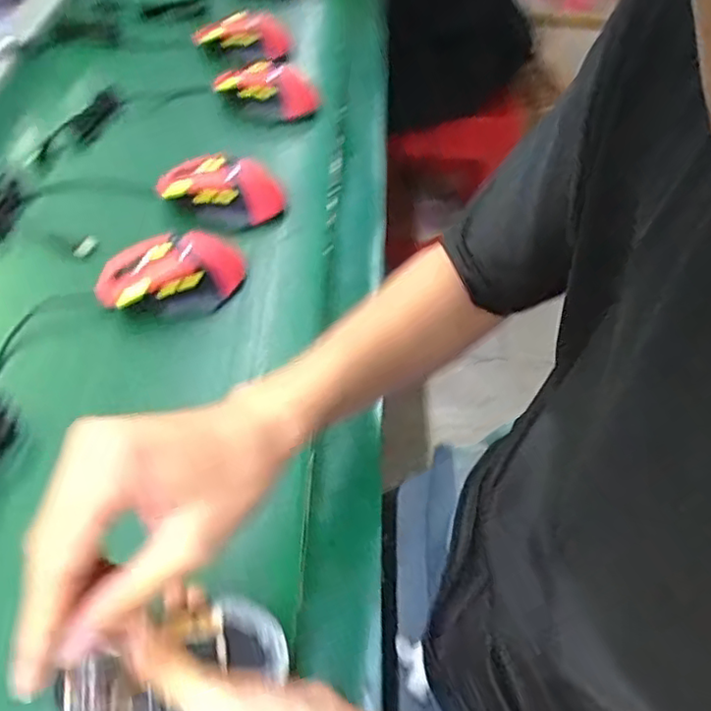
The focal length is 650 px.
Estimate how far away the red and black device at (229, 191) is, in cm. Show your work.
Edge pixels: (157, 181), (286, 201)
Actual size: about 12.8 cm
Size in pixels = sqrt((286 - 157)^2 + (201 - 181)^2) = 131 px
Depth = focal length * actual size / size in pixels = 650 * 12.8 / 131 = 63.5 cm
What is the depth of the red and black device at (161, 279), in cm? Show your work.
Edge pixels: (94, 286), (247, 269)
Actual size: about 13.2 cm
Size in pixels = sqrt((247 - 94)^2 + (286 - 269)^2) = 154 px
Depth = focal length * actual size / size in pixels = 650 * 13.2 / 154 = 55.7 cm
